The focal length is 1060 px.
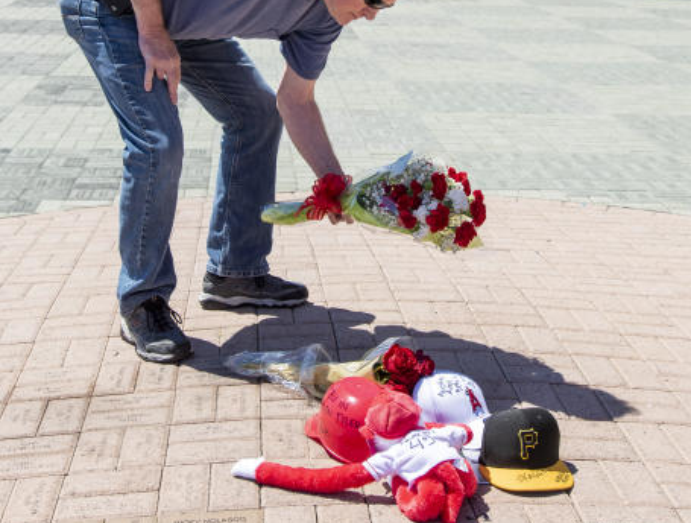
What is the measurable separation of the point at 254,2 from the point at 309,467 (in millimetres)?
1501

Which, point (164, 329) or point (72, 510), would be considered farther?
point (164, 329)

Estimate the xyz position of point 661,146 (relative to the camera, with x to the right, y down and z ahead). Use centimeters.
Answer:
(232, -84, 766)

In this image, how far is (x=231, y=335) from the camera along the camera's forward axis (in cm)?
418

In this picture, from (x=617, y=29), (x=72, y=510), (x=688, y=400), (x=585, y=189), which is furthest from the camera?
(x=617, y=29)

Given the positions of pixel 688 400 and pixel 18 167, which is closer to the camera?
pixel 688 400

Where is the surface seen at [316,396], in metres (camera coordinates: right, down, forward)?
(-0.10, 0.46, 3.63)

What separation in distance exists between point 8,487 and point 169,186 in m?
1.16

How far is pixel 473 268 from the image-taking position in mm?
5053

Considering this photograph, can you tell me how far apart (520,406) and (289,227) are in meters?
2.37

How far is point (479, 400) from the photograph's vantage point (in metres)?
3.38

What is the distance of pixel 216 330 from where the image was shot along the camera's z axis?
4230 mm

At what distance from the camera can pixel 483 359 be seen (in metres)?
3.99

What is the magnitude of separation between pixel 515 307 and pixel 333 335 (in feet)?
2.83

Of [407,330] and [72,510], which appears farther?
[407,330]

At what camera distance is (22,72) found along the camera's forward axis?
9.88 metres

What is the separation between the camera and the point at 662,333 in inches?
170

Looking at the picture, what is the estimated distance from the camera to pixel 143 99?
11.9 feet

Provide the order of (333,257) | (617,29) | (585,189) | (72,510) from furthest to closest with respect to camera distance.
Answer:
(617,29) > (585,189) > (333,257) > (72,510)

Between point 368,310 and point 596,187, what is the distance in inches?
108

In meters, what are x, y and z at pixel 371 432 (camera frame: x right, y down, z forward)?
(0.08, 0.51, 3.17)

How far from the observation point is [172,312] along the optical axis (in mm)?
3984

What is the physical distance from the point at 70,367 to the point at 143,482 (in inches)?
34.6
